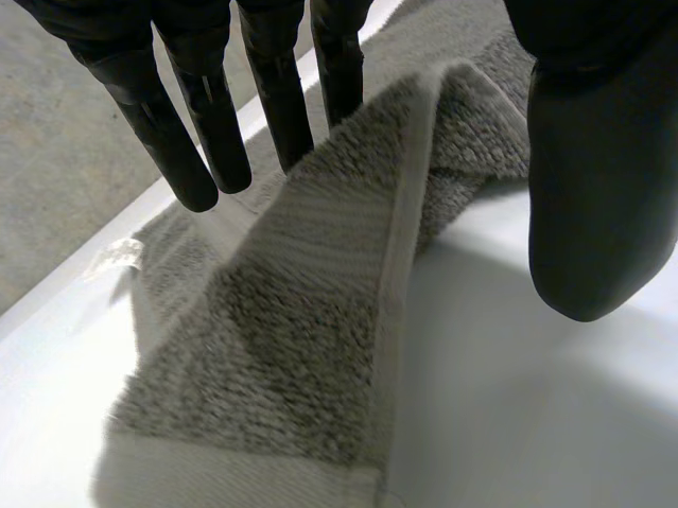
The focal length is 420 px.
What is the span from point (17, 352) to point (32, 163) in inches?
11.40

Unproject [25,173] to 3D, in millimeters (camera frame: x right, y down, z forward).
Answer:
(-414, -107, 548)

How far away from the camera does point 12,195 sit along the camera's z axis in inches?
21.55

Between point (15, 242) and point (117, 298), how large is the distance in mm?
354

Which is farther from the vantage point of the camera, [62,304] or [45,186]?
[45,186]

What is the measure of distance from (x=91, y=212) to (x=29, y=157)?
0.100 metres

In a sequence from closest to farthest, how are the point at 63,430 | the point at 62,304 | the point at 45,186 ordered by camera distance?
the point at 63,430
the point at 62,304
the point at 45,186

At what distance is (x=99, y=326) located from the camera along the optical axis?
0.318 metres

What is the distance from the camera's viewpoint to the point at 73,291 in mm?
409

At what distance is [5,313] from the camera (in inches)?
22.39

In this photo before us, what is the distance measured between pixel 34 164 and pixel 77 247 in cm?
12.3

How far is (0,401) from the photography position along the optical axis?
1.064 feet

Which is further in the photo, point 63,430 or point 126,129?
point 126,129

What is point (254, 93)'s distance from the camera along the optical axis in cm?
65.6

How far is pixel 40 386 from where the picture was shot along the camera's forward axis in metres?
0.302

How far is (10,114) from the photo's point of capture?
0.523 m

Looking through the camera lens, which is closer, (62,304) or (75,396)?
(75,396)

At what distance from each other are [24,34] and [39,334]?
383 mm

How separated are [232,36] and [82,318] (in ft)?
1.541

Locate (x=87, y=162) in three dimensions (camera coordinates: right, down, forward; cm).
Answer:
(-35.0, -12.7, 57.7)

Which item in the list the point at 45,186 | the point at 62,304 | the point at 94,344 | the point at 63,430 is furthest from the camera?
the point at 45,186

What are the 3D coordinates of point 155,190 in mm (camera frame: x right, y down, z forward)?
(-260, -90, 588)

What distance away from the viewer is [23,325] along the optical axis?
42.9cm
